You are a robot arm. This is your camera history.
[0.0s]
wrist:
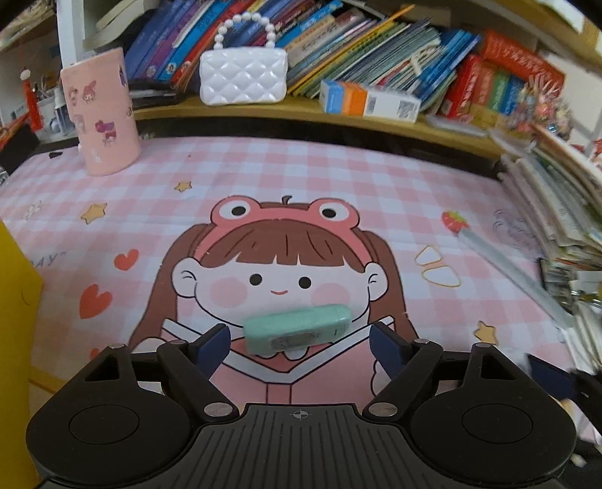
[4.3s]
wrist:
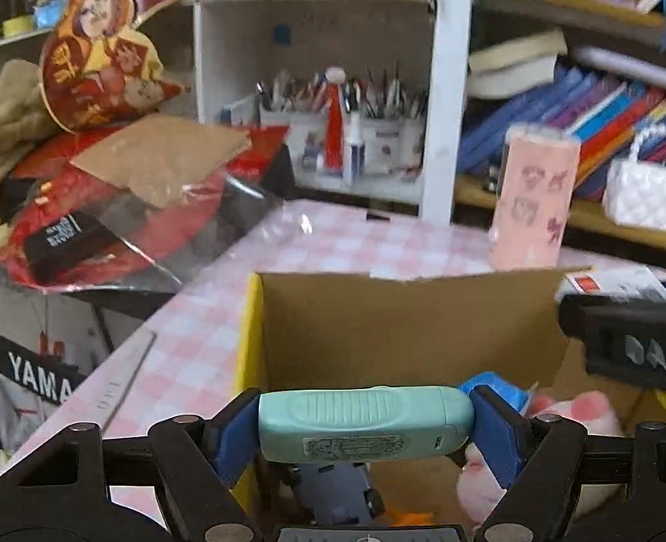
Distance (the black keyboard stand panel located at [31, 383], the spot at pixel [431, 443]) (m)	1.13
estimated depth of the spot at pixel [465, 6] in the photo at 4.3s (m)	0.50
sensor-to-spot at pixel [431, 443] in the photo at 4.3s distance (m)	0.13
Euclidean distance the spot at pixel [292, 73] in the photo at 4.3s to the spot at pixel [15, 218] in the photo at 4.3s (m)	0.59
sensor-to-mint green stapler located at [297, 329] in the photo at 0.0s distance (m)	0.16
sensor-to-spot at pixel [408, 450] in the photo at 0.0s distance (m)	0.05
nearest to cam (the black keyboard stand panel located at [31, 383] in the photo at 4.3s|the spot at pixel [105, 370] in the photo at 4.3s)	spot at pixel [105, 370] in the photo at 4.3s
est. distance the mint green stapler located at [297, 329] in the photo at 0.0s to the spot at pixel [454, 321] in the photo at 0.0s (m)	0.13
